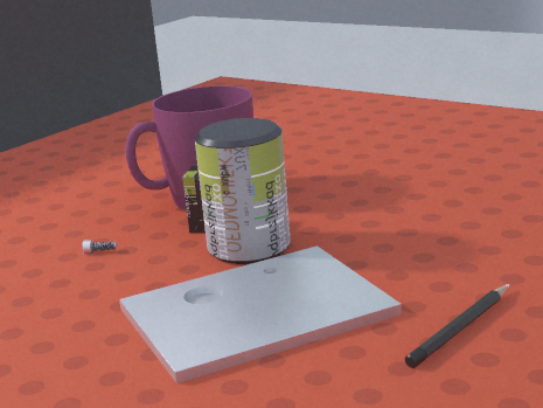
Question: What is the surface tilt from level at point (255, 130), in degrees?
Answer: 0 deg.

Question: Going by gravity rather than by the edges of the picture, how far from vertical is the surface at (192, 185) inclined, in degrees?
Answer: 0 deg.

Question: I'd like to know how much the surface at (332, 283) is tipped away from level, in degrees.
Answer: 0 deg.

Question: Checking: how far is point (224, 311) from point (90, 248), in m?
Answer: 0.196 meters.

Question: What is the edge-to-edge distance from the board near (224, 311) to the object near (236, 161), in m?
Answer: 0.012 meters.

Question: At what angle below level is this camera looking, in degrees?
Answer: 21 deg.

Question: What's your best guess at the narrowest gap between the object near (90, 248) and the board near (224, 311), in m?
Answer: 0.111 meters.

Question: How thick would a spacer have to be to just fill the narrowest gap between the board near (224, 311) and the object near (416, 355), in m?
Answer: 0.041 meters.

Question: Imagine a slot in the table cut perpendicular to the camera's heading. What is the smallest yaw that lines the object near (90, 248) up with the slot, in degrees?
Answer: 4 deg.

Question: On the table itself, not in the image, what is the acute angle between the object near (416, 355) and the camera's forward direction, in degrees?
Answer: 42 deg.

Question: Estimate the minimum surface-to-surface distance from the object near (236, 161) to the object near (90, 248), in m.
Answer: 0.085 meters.

